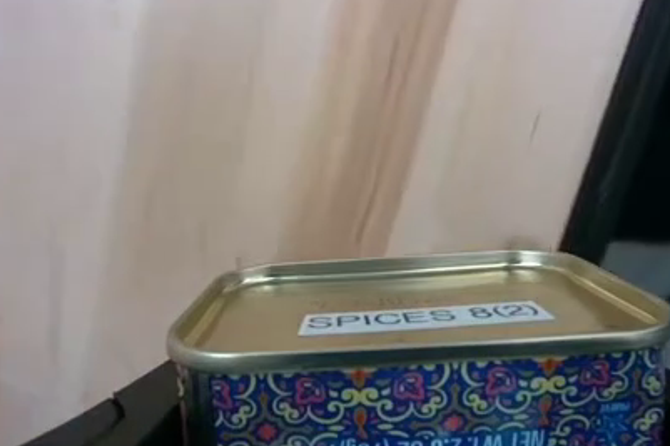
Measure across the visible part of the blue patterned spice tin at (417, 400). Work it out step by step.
Actual size ≈ 6.3 cm
Endpoints: (181, 400), (662, 400)
Size in pixels = 662 − 181 = 481 px
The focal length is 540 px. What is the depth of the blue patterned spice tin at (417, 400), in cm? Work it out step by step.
Depth = focal length × actual size / size in pixels = 540 × 6.3 / 481 = 7.1 cm
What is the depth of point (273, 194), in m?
0.149
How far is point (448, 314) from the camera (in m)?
0.080
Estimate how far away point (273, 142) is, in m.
0.145
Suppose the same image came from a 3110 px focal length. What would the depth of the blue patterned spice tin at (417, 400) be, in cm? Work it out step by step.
Depth = focal length × actual size / size in pixels = 3110 × 6.3 / 481 = 40.7 cm
